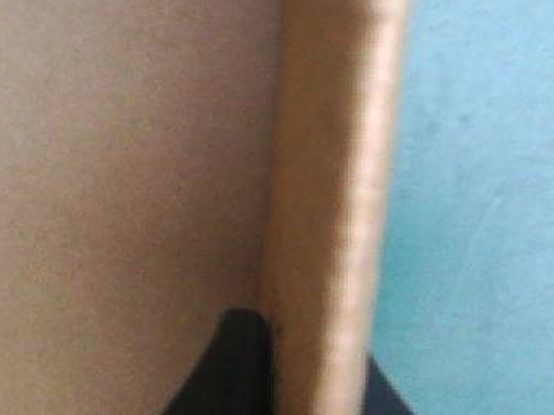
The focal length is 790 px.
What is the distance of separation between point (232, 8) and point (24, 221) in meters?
0.056

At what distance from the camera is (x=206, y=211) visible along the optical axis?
15.2 cm

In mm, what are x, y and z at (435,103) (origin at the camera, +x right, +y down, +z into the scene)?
(32, -21, 158)

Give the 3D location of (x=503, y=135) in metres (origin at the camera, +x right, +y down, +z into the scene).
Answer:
(0.046, -0.015, 0.160)

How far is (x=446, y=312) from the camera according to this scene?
0.550 feet

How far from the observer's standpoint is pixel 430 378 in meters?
0.171

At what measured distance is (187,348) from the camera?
15.8cm

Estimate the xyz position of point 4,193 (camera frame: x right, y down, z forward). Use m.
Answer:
(-0.051, -0.003, 0.151)

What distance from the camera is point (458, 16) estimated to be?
0.155m

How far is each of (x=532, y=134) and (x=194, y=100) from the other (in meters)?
0.068

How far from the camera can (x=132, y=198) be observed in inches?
5.96

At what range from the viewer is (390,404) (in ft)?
0.304

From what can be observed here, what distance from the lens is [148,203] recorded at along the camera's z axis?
15.2 cm

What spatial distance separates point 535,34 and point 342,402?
0.103m

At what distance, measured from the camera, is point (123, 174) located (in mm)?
150
